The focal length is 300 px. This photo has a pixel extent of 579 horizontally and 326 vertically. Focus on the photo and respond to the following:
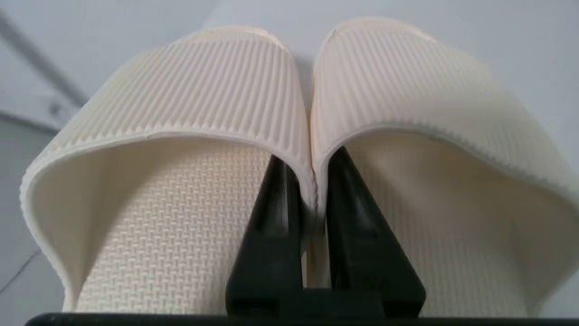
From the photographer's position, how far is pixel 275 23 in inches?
9.68

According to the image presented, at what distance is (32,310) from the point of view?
80.9cm

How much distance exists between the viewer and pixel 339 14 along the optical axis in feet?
0.75

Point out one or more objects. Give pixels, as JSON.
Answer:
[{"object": "cream slippers", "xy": [208, 100]}]

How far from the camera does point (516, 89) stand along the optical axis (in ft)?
0.77

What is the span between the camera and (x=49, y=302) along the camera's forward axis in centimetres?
81.7

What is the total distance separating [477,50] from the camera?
21.8 centimetres
